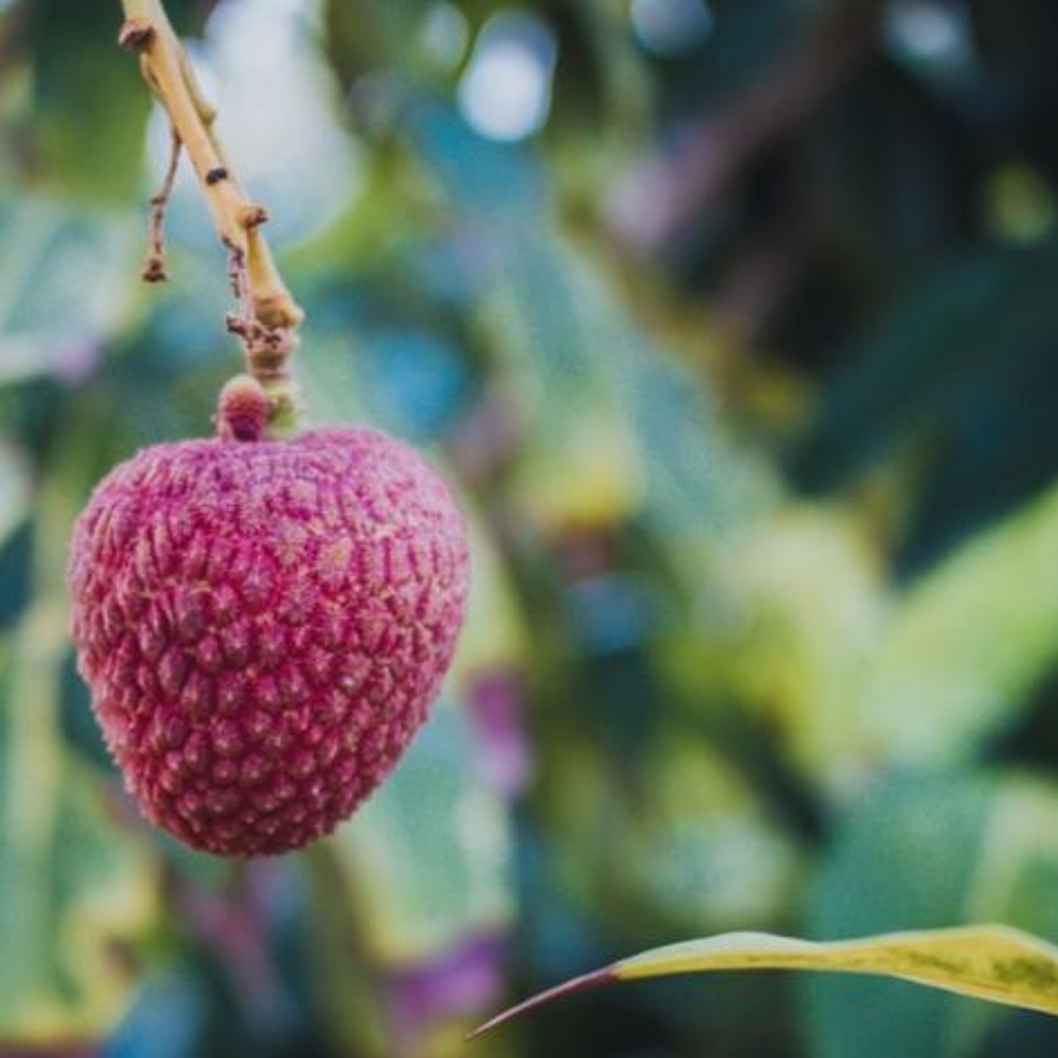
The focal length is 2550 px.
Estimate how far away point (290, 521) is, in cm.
20.2
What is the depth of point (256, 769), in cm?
20.1
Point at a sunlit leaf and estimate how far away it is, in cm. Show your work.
Position in the image: (21, 848)
Endpoints: (25, 1045), (84, 435)
Apparent size = √((84 - 25)² + (1045 - 435)²) = 613 px
Physical size ≈ 7.0 cm
Depth = focal length · physical size / apparent size = 2550 · 7.0 / 613 = 29.1 cm
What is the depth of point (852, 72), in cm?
44.4
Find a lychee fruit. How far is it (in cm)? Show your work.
Position in the image: (263, 622)
Endpoints: (209, 850), (317, 429)
Apparent size = √((317 - 209)² + (850 - 429)²) = 435 px
Physical size ≈ 3.5 cm
Depth = focal length · physical size / apparent size = 2550 · 3.5 / 435 = 20.5 cm
